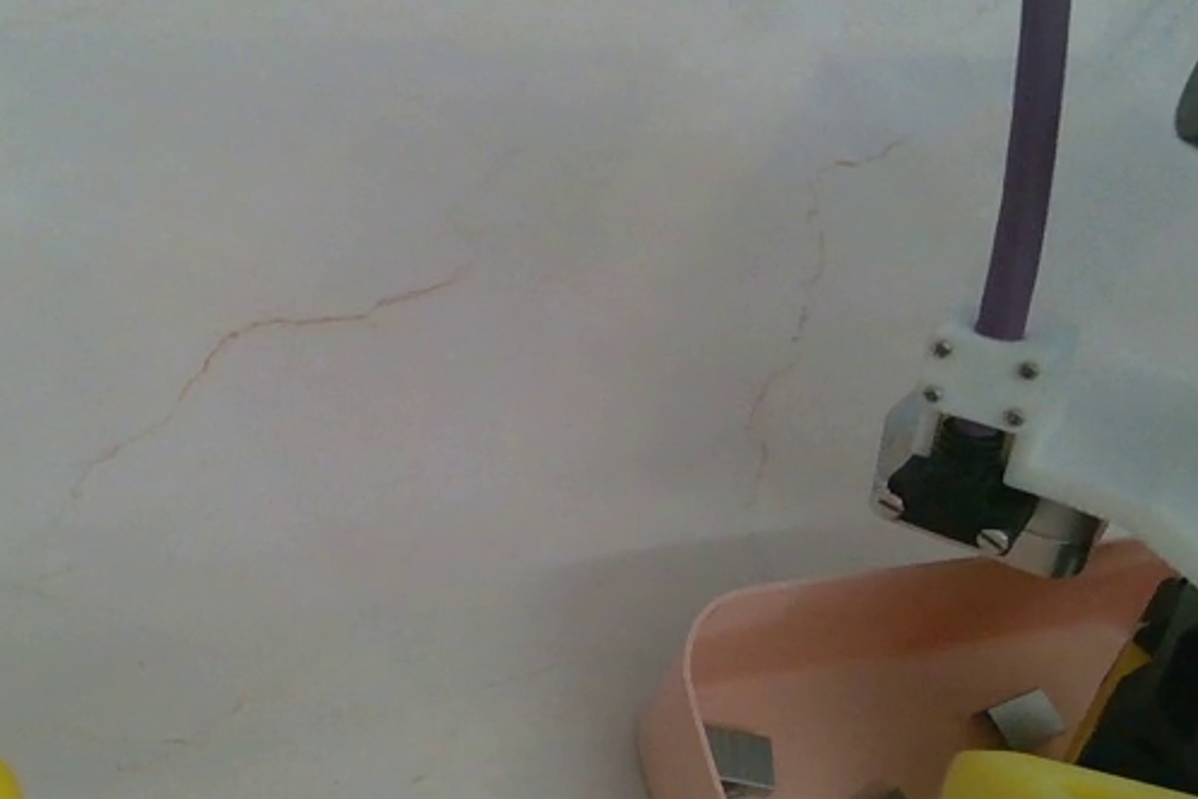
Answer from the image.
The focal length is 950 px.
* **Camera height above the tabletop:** 20.9 cm
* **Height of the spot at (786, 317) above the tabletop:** 0.0 cm
